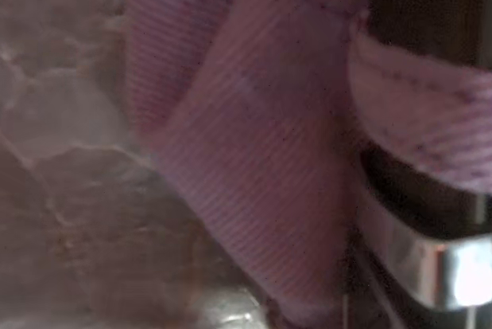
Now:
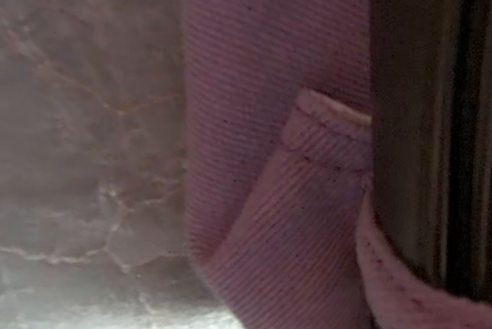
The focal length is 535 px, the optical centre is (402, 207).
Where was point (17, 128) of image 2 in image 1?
out of view
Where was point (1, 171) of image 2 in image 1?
out of view
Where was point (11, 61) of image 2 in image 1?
out of view
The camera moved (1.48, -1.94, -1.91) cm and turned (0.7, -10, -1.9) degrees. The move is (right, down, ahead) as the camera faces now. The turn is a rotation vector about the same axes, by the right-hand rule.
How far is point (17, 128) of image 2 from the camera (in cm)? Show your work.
Match in image 1: out of view, so can't triangulate
Estimated depth ≈ 10.0 cm
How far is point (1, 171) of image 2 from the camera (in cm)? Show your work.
Match in image 1: out of view, so can't triangulate
Estimated depth ≈ 10.1 cm
